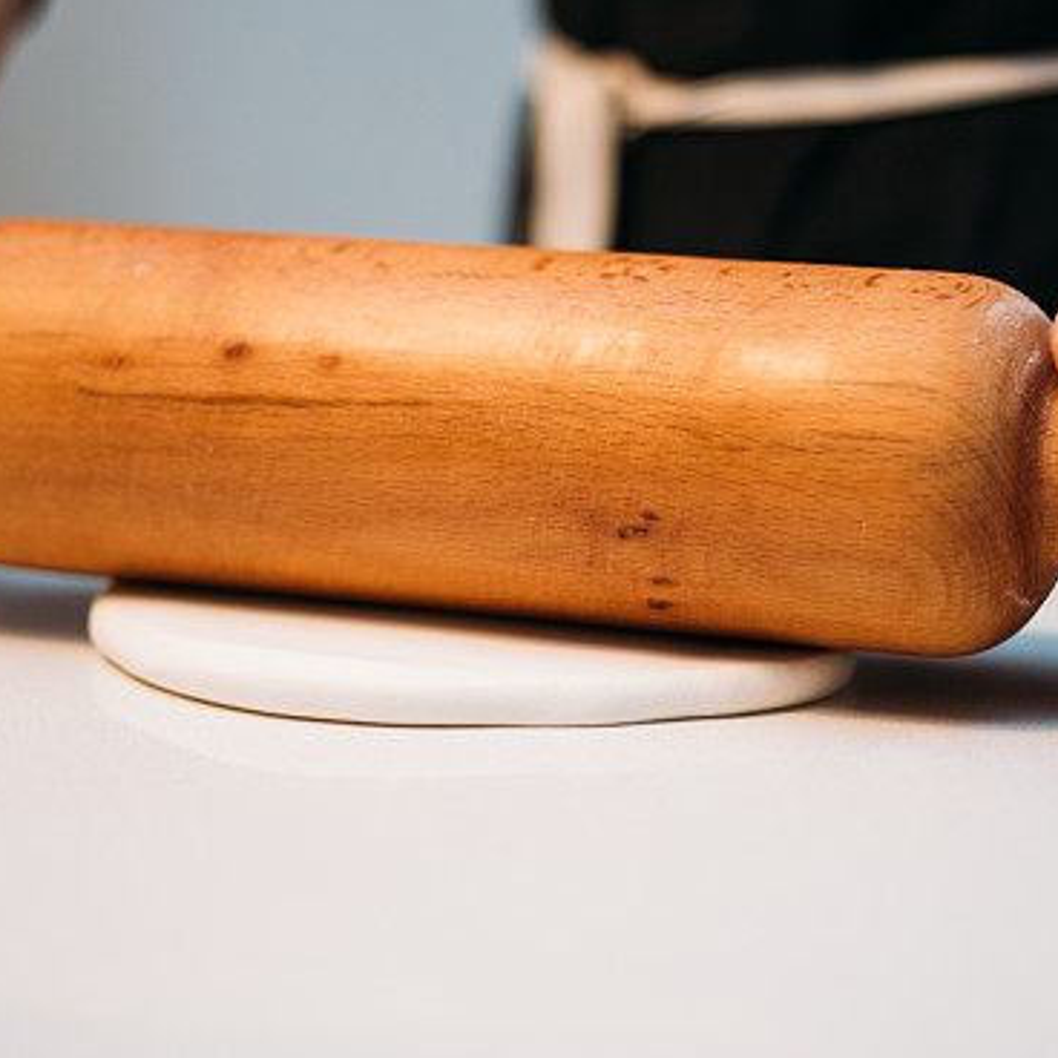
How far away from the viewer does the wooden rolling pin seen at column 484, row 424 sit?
Somewhere near 50.4 cm.

